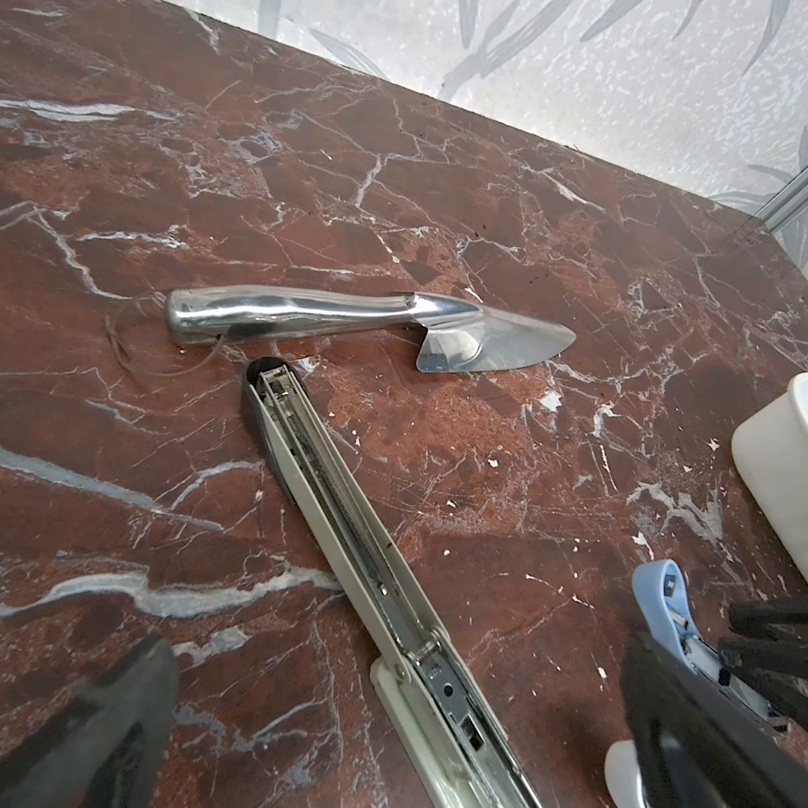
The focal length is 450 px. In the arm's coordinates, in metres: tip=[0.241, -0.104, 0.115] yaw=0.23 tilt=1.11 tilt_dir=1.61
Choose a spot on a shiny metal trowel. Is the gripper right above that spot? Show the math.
Shiny metal trowel: at (477, 338)
Going straight down, the gripper lands at: (289, 702)
Gap right in the image ≈ 0.094 m
Gap up in the image ≈ 0.192 m
Image right, in the arm's axes = (cos(yaw), sin(yaw)) = (cos(0.23), sin(0.23)) = (0.974, 0.228)
Image up, in the arm's axes = (-sin(yaw), cos(yaw)) = (-0.228, 0.974)
Move = gap right · image right + gap up · image up = 0.094 · (0.974, 0.228) + 0.192 · (-0.228, 0.974) = (0.048, 0.208) m
Target = tip + move = (0.241, -0.104) + (0.048, 0.208) = (0.289, 0.104) m
Distance to move = √(0.048² + 0.208²) = 0.213 m
Lined up (within 0.02 m)? 0.213 ≥ 0.02, so no
